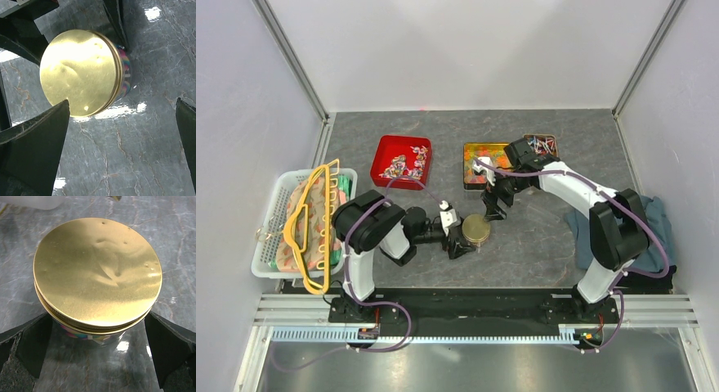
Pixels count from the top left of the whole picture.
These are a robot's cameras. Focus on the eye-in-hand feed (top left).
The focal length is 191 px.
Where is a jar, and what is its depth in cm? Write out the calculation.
Pixel: (84, 78)
Edges: (85, 30), (85, 116)
Span in pixels = 116 - 30 = 86 px
Actual span: about 7.9 cm
Distance from the camera = focal length * actual span / span in pixels = 191 * 7.9 / 86 = 17.5 cm
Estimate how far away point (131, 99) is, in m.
0.238
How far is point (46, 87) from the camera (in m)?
0.187
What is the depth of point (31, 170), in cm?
9.0
